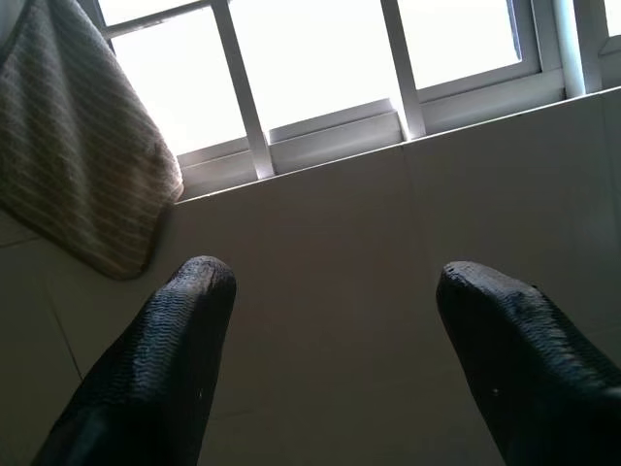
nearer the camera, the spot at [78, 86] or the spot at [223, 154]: The spot at [78, 86].
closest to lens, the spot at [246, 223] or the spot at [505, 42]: The spot at [246, 223].
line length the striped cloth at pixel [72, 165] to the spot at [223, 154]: 15.2 cm.
